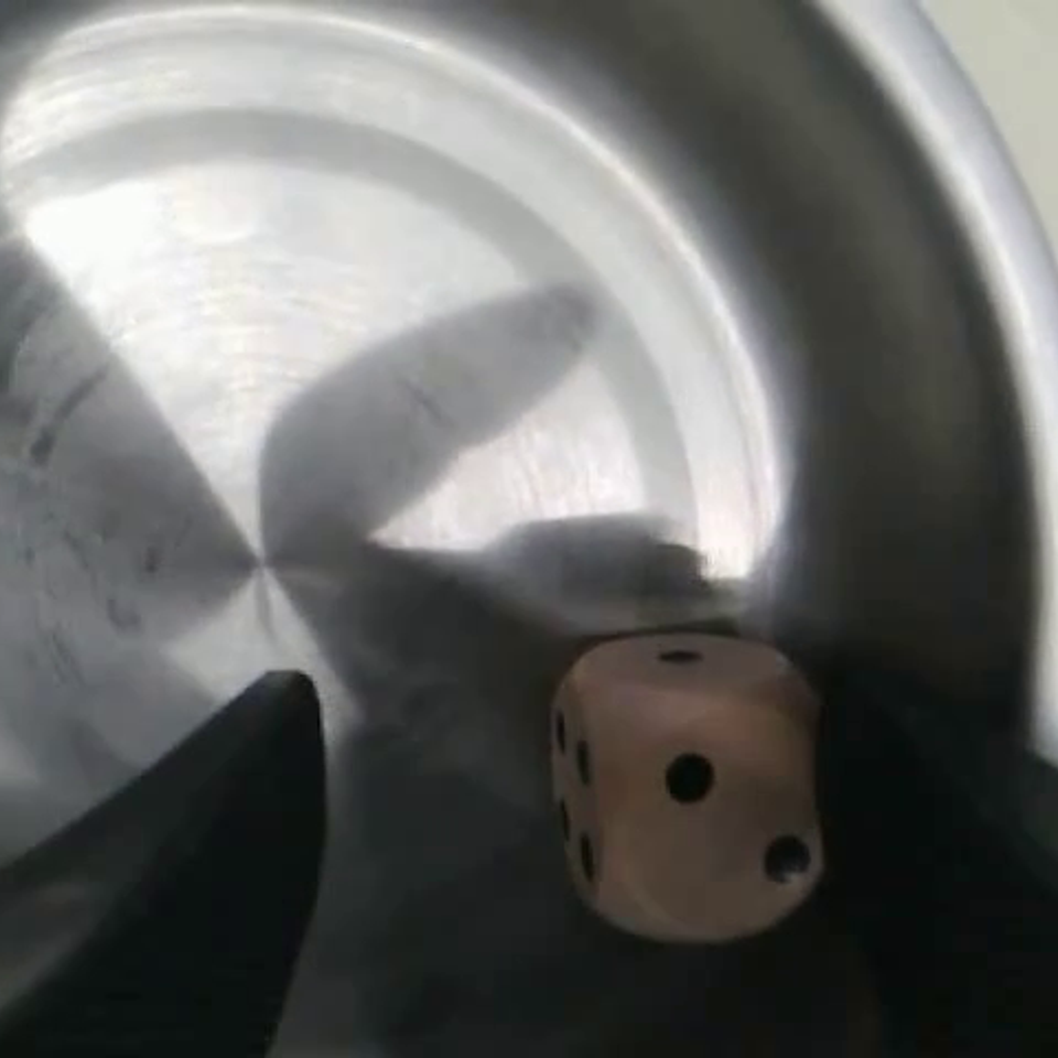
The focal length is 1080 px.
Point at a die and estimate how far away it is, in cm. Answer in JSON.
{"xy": [677, 732], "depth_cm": 11.9}
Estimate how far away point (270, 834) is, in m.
0.10
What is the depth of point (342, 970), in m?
0.15
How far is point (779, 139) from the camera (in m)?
0.12
